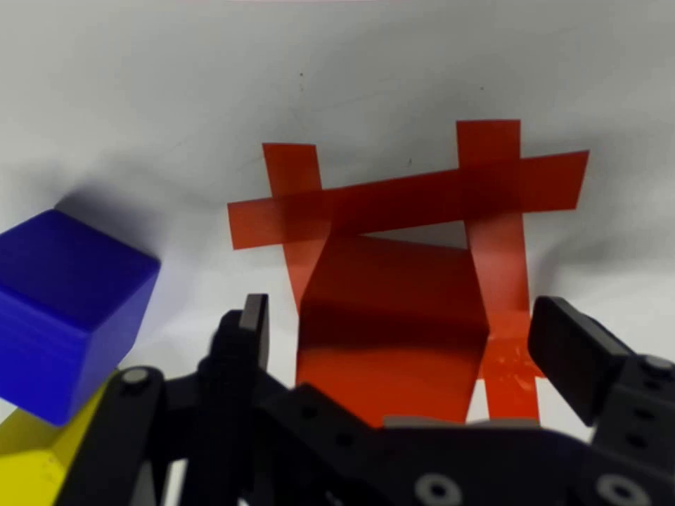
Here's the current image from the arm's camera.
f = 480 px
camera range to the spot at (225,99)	159 mm
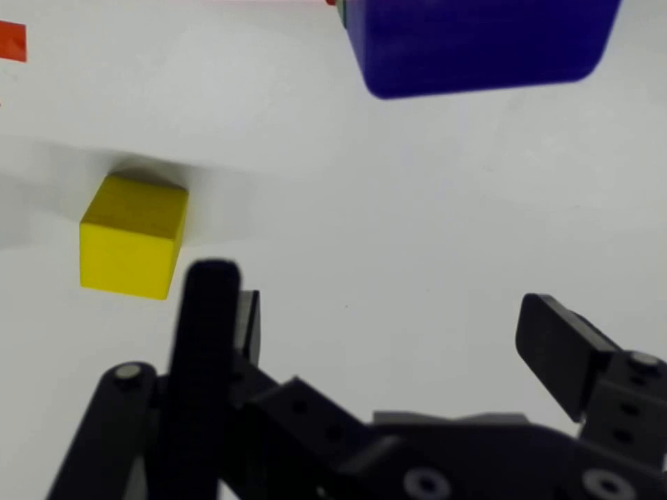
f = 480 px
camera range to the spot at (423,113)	270 mm
